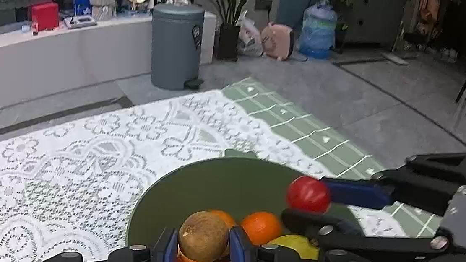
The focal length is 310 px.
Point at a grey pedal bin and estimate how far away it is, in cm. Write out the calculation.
Location: (178, 46)
Edges: (150, 42), (202, 45)
Size in pixels = sqrt((202 - 150)**2 + (45 - 42)**2) = 52 px
Physical size ~ 24.7 cm
Distance = focal length * physical size / size in pixels = 310 * 24.7 / 52 = 147.2 cm
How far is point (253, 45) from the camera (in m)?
1.943
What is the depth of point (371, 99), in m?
1.728
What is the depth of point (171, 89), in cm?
152.4
